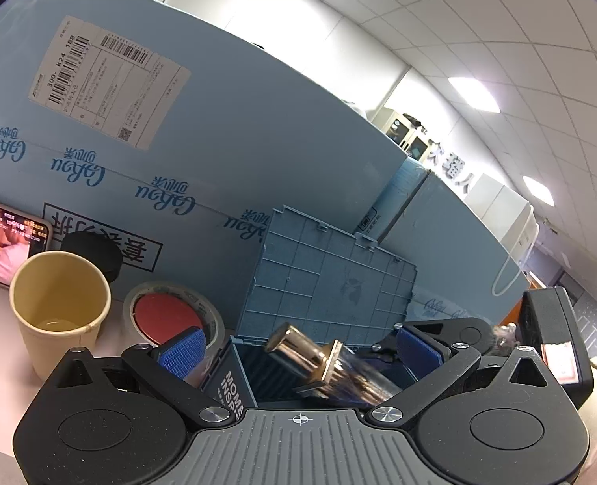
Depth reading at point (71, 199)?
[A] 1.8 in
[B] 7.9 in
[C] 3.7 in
[B]

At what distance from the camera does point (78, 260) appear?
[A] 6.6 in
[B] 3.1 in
[A]

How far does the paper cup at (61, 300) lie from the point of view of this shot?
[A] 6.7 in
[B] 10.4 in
[A]

